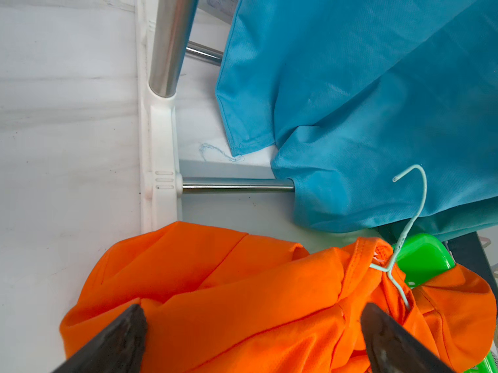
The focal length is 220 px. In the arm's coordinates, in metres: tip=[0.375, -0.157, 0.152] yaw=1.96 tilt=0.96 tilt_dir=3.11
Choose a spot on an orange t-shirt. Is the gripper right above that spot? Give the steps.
Orange t-shirt: pixel (232, 273)
Going straight down, the gripper lands at: (233, 312)
Offset right in the picture ≈ 0.008 m
Offset up in the picture ≈ 0.019 m
Picture right, in the arm's axes = (cos(yaw), sin(yaw)) = (cos(1.96), sin(1.96)) = (-0.379, 0.925)
Picture up, in the arm's axes = (-sin(yaw), cos(yaw)) = (-0.925, -0.379)
Move = offset right · picture right + offset up · picture up = 0.008 · (-0.379, 0.925) + 0.019 · (-0.925, -0.379) = (-0.021, 0.000) m
Goal = tip + move = (0.375, -0.157) + (-0.021, 0.000) = (0.354, -0.157) m
Length of the move = √((-0.021)² + 0.000²) = 0.021 m
Lined up (within 0.02 m)? 0.021 ≥ 0.02, so no
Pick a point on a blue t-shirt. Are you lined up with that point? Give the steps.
Blue t-shirt: pixel (385, 102)
Going straight down, the gripper lands at: (233, 312)
Offset right in the picture ≈ 0.181 m
Offset up in the picture ≈ 0.197 m
Picture right, in the arm's axes = (cos(yaw), sin(yaw)) = (cos(1.96), sin(1.96)) = (-0.379, 0.925)
Picture up, in the arm's axes = (-sin(yaw), cos(yaw)) = (-0.925, -0.379)
Move = offset right · picture right + offset up · picture up = 0.181 · (-0.379, 0.925) + 0.197 · (-0.925, -0.379) = (-0.251, 0.093) m
Goal = tip + move = (0.375, -0.157) + (-0.251, 0.093) = (0.124, -0.064) m
Length of the move = √((-0.251)² + 0.093²) = 0.268 m
Lined up (within 0.02 m)? 0.268 ≥ 0.02, so no
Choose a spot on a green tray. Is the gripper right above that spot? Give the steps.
Green tray: pixel (420, 258)
Going straight down, the gripper lands at: (233, 312)
Offset right in the picture ≈ 0.305 m
Offset up in the picture ≈ 0.043 m
Picture right, in the arm's axes = (cos(yaw), sin(yaw)) = (cos(1.96), sin(1.96)) = (-0.379, 0.925)
Picture up, in the arm's axes = (-sin(yaw), cos(yaw)) = (-0.925, -0.379)
Move = offset right · picture right + offset up · picture up = 0.305 · (-0.379, 0.925) + 0.043 · (-0.925, -0.379) = (-0.155, 0.266) m
Goal = tip + move = (0.375, -0.157) + (-0.155, 0.266) = (0.220, 0.109) m
Length of the move = √((-0.155)² + 0.266²) = 0.308 m
Lined up (within 0.02 m)? 0.308 ≥ 0.02, so no
